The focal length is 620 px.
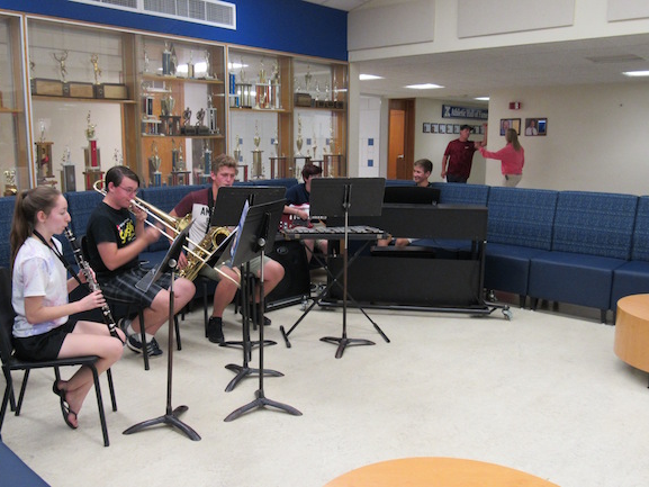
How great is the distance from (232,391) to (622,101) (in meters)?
9.25

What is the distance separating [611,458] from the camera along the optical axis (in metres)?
2.87

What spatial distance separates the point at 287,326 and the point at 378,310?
0.90 meters

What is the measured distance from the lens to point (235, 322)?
193 inches

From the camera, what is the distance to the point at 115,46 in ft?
18.5

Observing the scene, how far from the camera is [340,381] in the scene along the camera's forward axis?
3.71m

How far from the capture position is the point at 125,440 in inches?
117

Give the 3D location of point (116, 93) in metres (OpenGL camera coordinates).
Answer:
(-1.91, 1.37, -5.62)

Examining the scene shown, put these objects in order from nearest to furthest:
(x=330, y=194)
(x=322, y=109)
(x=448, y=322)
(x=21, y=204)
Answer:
(x=21, y=204) < (x=330, y=194) < (x=448, y=322) < (x=322, y=109)

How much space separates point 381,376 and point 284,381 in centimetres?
60

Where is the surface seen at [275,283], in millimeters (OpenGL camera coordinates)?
(-384, -314, -4771)

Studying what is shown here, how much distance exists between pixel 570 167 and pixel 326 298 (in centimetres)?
721

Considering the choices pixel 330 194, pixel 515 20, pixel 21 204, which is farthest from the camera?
pixel 515 20

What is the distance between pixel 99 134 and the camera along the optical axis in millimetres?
5664

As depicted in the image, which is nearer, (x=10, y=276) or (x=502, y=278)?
(x=10, y=276)

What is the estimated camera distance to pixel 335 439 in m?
3.02

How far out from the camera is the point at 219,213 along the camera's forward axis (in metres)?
3.76

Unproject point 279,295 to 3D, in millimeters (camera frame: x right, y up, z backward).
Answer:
(-388, -445, -5294)

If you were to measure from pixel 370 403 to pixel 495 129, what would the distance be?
375 inches

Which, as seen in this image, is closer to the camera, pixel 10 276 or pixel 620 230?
pixel 10 276

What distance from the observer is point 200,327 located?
472cm

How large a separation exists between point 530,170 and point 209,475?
10.0 meters

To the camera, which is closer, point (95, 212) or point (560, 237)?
point (95, 212)
